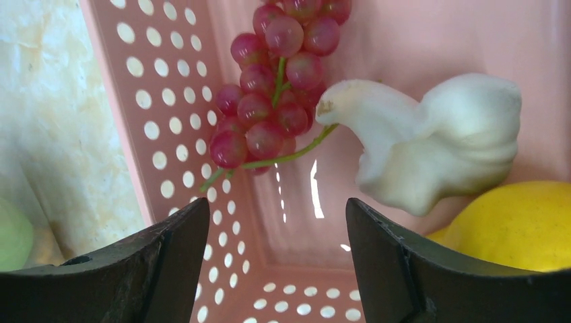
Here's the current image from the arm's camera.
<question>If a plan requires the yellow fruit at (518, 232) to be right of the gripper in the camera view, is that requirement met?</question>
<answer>Yes</answer>
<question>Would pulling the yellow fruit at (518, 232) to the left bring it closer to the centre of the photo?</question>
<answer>Yes</answer>
